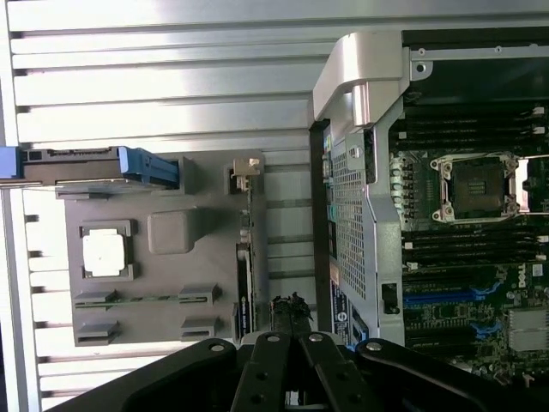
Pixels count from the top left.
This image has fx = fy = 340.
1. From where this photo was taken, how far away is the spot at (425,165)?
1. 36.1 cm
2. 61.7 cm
1
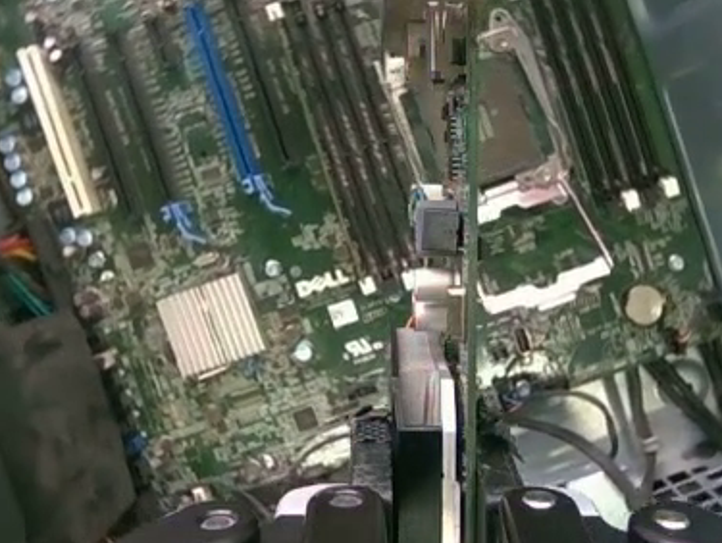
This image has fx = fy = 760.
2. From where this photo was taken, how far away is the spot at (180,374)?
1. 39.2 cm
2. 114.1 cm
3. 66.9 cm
1
